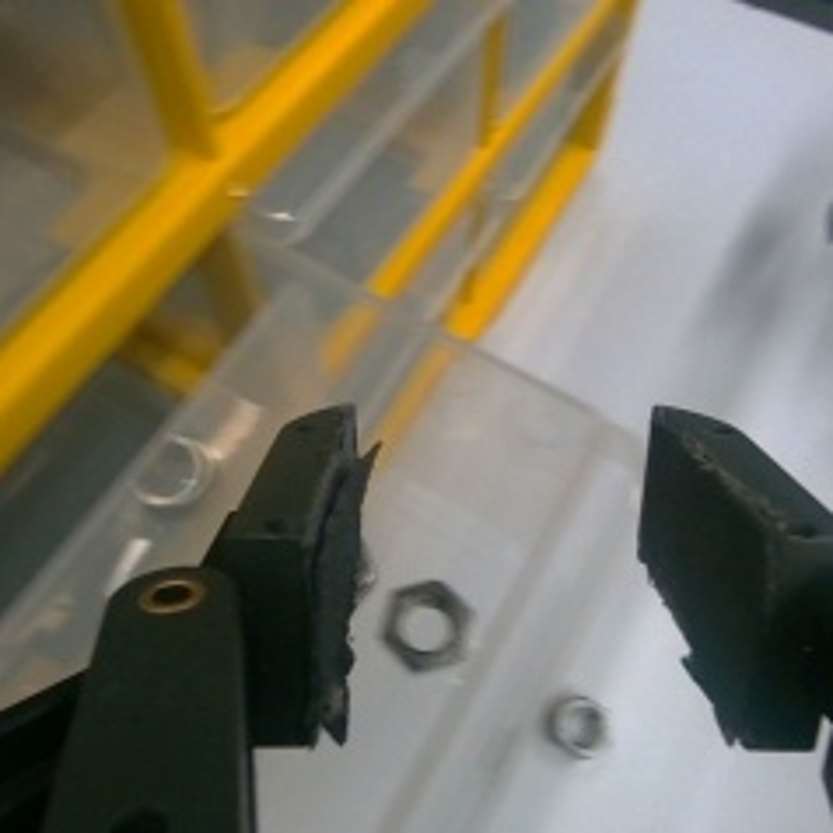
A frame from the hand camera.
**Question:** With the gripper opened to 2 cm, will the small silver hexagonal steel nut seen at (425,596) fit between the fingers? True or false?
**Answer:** false

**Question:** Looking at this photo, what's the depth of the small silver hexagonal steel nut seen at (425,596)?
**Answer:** Its depth is about 31.9 cm.

